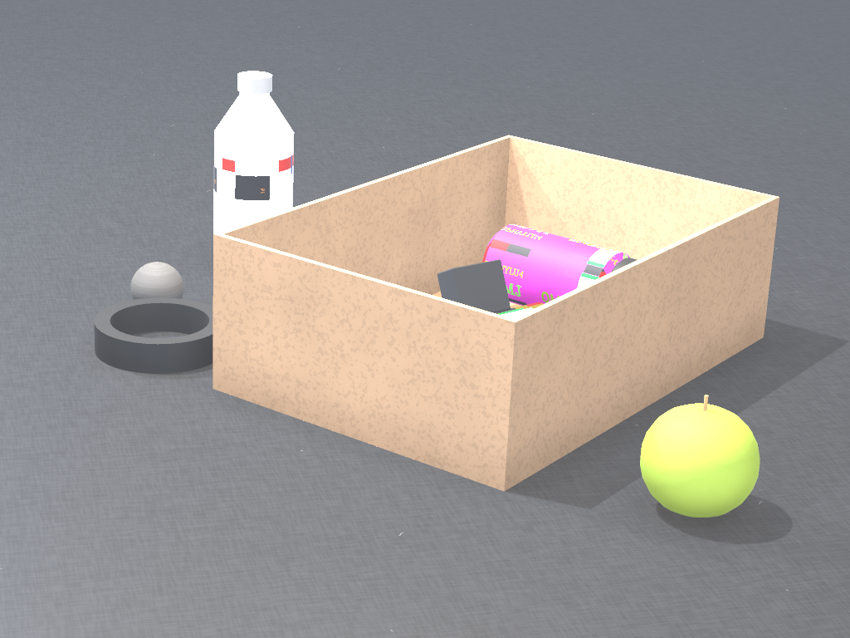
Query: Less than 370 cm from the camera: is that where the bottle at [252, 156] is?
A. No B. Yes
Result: B.
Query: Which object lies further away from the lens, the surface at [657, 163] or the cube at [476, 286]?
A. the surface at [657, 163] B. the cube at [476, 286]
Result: A.
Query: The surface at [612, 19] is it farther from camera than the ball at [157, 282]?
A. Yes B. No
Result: A.
